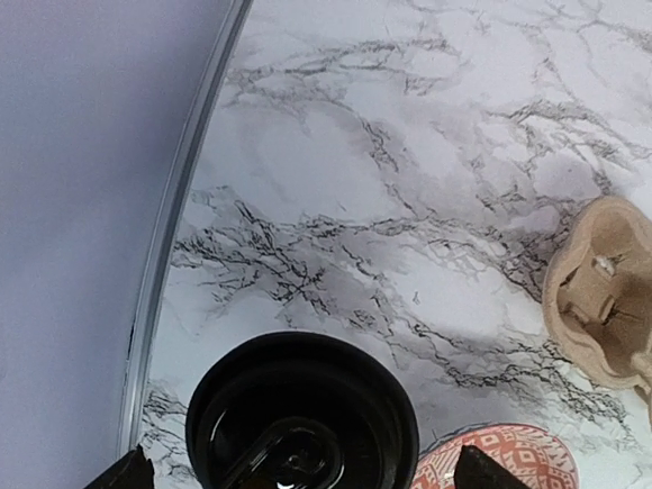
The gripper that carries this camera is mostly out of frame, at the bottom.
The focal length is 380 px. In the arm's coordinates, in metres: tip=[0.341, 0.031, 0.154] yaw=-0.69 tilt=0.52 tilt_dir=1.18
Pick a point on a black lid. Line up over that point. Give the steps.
Black lid: pixel (304, 427)
Where the gripper would land: (317, 439)
Error right in the picture: about -0.005 m
Error up in the picture: about 0.004 m
Picture right, in the arm's axes = (cos(yaw), sin(yaw)) = (cos(-0.69), sin(-0.69)) = (0.771, -0.637)
Picture up, in the arm's axes = (-sin(yaw), cos(yaw)) = (0.637, 0.771)
Move = error right * picture right + error up * picture up = -0.005 * (0.771, -0.637) + 0.004 * (0.637, 0.771) = (-0.001, 0.006) m
New position = tip + move = (0.341, 0.031) + (-0.001, 0.006) = (0.340, 0.037) m
Length of the move = sqrt((-0.001)^2 + 0.006^2) = 0.006 m
Lined up before the move (within 0.02 m)? 0.006 < 0.02, so yes
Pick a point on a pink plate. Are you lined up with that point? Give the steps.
Pink plate: pixel (533, 454)
Where the gripper would land: (317, 439)
Error right in the picture: about 0.114 m
Error up in the picture: about -0.044 m
Picture right, in the arm's axes = (cos(yaw), sin(yaw)) = (cos(-0.69), sin(-0.69)) = (0.771, -0.637)
Picture up, in the arm's axes = (-sin(yaw), cos(yaw)) = (0.637, 0.771)
Move = error right * picture right + error up * picture up = 0.114 * (0.771, -0.637) + (-0.044) * (0.637, 0.771) = (0.060, -0.107) m
New position = tip + move = (0.341, 0.031) + (0.060, -0.107) = (0.401, -0.076) m
Length of the move = sqrt(0.060^2 + (-0.107)^2) = 0.123 m
Lined up (within 0.02 m)? 0.123 >= 0.02, so no
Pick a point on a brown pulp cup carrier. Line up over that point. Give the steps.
Brown pulp cup carrier: pixel (598, 280)
Where the gripper would land: (317, 439)
Error right in the picture: about 0.184 m
Error up in the picture: about 0.055 m
Picture right, in the arm's axes = (cos(yaw), sin(yaw)) = (cos(-0.69), sin(-0.69)) = (0.771, -0.637)
Picture up, in the arm's axes = (-sin(yaw), cos(yaw)) = (0.637, 0.771)
Move = error right * picture right + error up * picture up = 0.184 * (0.771, -0.637) + 0.055 * (0.637, 0.771) = (0.177, -0.075) m
New position = tip + move = (0.341, 0.031) + (0.177, -0.075) = (0.518, -0.044) m
Length of the move = sqrt(0.177^2 + (-0.075)^2) = 0.192 m
Lined up before the move (within 0.02 m)? 0.192 >= 0.02, so no
